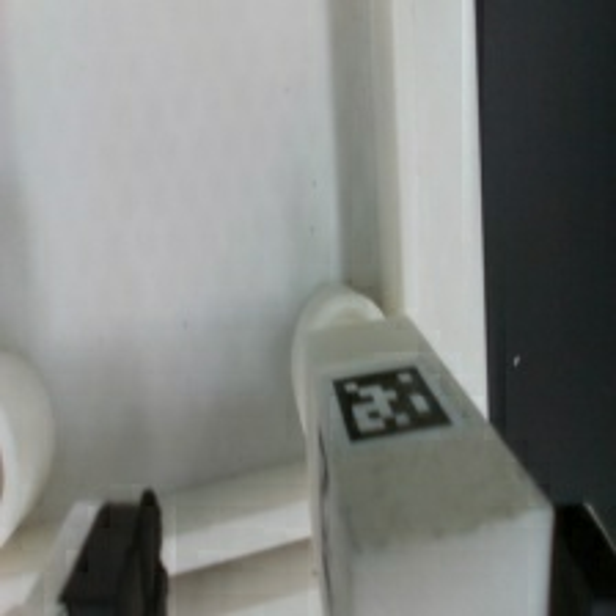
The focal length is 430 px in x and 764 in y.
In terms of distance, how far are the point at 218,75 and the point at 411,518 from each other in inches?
4.36

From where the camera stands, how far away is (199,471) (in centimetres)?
15.5

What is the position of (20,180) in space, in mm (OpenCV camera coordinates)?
(-95, -23, 142)

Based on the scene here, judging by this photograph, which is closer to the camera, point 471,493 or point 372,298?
point 471,493

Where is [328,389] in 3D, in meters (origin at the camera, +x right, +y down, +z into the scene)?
(0.004, 0.011, 0.099)

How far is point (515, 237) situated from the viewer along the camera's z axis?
0.559 feet

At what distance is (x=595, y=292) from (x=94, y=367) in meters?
0.191

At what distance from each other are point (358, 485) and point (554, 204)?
0.442ft

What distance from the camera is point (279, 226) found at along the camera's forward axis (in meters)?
0.154

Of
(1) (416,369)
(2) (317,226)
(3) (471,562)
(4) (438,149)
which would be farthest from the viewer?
(2) (317,226)

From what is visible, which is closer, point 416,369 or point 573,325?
point 416,369

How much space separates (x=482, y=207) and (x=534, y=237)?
23 mm

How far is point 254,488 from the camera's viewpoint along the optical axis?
150mm

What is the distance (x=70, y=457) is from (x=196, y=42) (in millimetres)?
90

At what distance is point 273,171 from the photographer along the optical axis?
0.501 ft

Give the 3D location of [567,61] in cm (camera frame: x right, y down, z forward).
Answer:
(10.0, -5.3, 17.1)

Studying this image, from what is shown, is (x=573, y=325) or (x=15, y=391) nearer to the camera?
(x=15, y=391)

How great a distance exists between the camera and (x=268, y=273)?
15.4cm

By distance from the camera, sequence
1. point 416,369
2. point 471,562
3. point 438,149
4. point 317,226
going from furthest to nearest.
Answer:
point 317,226 > point 438,149 > point 416,369 > point 471,562

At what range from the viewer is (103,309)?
0.147 metres

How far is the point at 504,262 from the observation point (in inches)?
6.70

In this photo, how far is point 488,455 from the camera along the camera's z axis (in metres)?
0.080

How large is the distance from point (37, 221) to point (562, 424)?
20.0 cm
